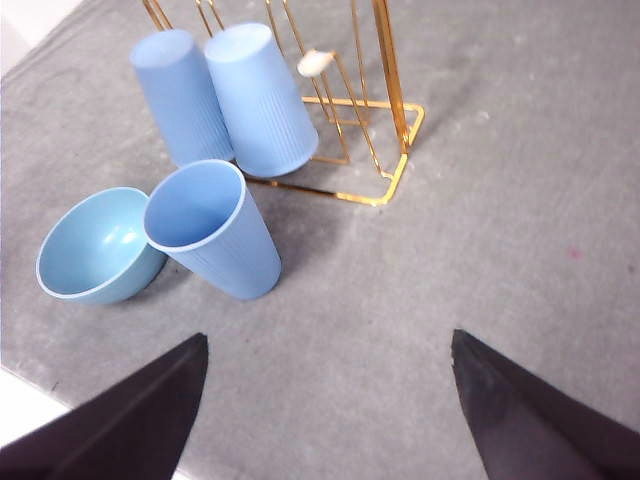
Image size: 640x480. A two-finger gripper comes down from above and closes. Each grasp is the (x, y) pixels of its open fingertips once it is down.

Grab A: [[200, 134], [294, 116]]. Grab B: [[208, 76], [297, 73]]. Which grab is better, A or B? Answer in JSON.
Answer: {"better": "B", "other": "misses"}

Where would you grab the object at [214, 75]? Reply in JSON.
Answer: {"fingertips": [[208, 103], [298, 57]]}

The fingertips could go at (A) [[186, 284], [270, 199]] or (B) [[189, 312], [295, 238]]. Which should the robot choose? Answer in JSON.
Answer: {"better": "A", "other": "slips"}

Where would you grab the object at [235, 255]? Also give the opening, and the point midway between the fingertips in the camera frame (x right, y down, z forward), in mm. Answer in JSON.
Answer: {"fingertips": [[162, 259], [255, 186]], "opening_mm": 90, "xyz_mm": [-91, -13, 349]}

